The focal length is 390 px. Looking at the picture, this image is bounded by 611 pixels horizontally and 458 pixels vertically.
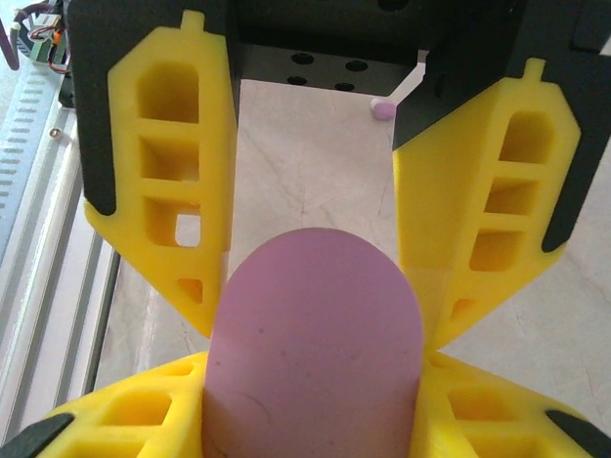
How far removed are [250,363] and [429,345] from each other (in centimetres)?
4.2

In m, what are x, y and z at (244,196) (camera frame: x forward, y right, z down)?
(0.341, -0.054, -0.029)

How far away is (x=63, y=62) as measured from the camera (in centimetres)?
37.0

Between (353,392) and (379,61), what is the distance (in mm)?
80

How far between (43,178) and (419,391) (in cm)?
37.6

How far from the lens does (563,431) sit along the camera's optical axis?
5.7cm

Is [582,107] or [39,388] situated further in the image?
[39,388]

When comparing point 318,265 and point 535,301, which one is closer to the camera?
point 318,265

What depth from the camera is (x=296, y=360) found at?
69 mm

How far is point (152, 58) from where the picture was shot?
0.207 feet

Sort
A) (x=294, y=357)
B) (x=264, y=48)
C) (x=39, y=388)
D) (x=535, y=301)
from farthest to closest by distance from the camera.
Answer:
(x=535, y=301) → (x=39, y=388) → (x=264, y=48) → (x=294, y=357)

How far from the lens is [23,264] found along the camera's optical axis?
0.311m

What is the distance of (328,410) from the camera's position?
2.66 inches

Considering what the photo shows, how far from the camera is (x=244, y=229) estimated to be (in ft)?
1.084

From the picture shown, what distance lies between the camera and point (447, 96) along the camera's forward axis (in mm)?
89

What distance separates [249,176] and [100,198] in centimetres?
28.1

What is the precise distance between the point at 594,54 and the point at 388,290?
0.055 m

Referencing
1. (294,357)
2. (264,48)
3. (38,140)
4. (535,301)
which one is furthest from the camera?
(38,140)

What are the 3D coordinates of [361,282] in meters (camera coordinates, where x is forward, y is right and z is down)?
(0.071, 0.010, 0.010)

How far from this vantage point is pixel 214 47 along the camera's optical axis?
0.064 metres

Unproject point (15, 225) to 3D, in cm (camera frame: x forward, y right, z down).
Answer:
(32.2, -24.9, -0.3)

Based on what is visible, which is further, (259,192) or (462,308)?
(259,192)

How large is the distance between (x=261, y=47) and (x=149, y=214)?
0.173 feet
